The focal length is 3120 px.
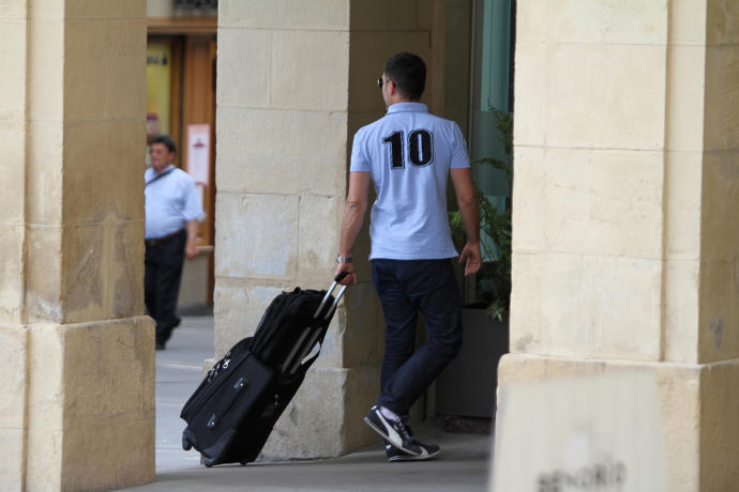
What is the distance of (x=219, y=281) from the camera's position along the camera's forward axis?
50.9 feet

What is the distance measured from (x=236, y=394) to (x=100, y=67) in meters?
1.93

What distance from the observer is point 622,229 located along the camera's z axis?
10.7 metres

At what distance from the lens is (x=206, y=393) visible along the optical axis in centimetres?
1345

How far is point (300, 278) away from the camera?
1509 cm

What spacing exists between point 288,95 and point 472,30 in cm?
184

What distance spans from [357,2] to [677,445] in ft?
15.9

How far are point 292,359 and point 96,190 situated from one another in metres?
1.77

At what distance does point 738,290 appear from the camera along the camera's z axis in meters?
11.0

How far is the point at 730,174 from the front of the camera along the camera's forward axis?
424 inches

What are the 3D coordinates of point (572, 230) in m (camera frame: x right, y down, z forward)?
(0.70, -0.05, 10.82)

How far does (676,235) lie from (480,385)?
568 cm

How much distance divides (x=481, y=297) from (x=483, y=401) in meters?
0.69

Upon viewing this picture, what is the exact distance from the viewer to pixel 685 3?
34.2 ft

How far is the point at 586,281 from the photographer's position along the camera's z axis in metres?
10.8

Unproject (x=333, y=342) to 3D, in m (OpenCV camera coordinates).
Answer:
(-0.17, 0.46, 14.89)

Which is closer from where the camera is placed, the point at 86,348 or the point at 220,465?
the point at 86,348

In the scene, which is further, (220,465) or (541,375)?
(220,465)

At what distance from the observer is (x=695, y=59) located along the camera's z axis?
1041 centimetres

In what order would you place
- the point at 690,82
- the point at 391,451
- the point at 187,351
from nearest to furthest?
the point at 690,82
the point at 391,451
the point at 187,351

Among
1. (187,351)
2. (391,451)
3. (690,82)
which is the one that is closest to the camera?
(690,82)

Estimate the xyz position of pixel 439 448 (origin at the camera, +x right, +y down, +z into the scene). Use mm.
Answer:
(331, 958, 14742)

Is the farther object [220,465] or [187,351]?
[187,351]
